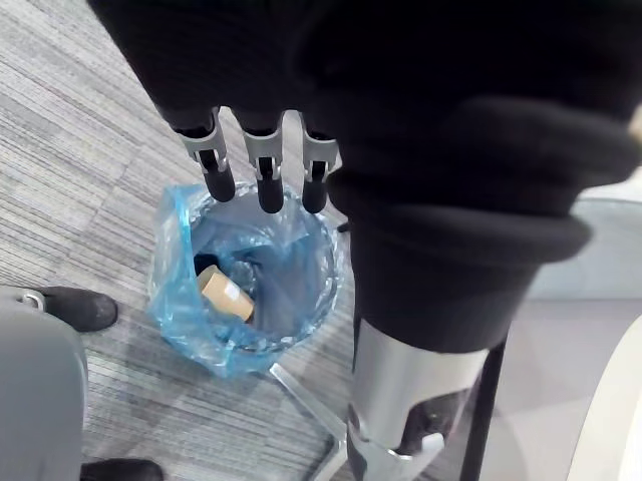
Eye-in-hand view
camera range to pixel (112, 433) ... 0.487 meters.
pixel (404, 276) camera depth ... 0.062 meters.
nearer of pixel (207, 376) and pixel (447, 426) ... Pixel (447, 426).
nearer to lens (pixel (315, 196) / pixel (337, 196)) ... Pixel (337, 196).
